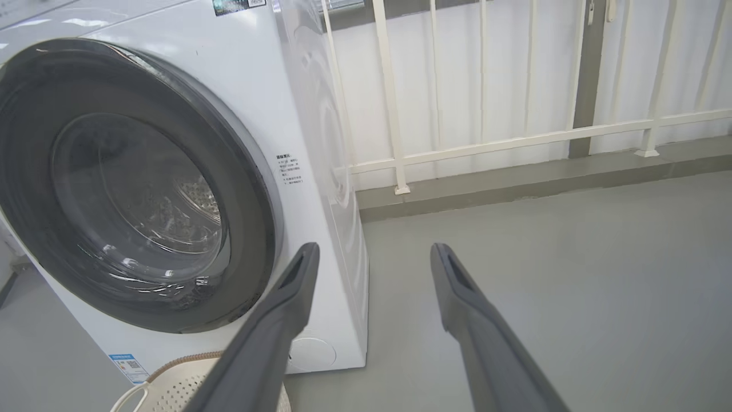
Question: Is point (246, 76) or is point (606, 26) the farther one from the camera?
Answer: point (606, 26)

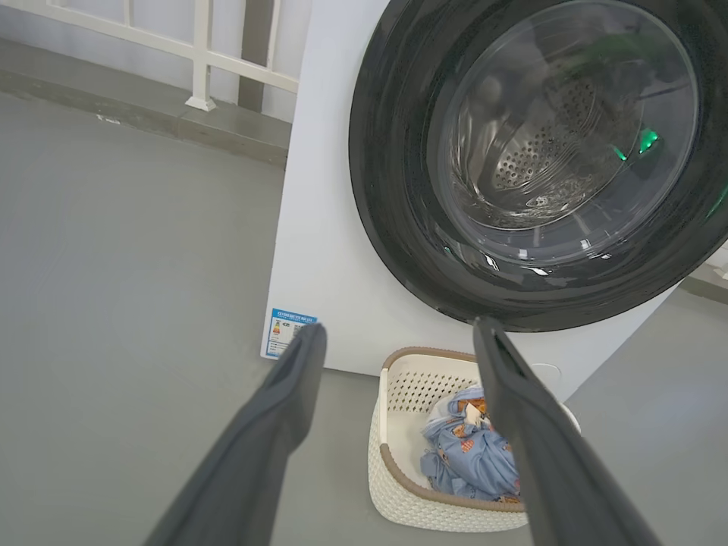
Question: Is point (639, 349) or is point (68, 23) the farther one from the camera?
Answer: point (68, 23)

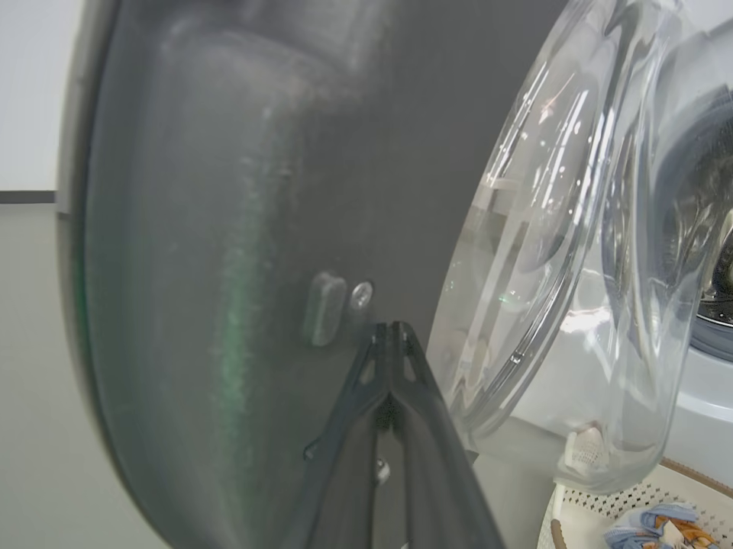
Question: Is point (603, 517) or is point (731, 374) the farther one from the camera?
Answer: point (603, 517)

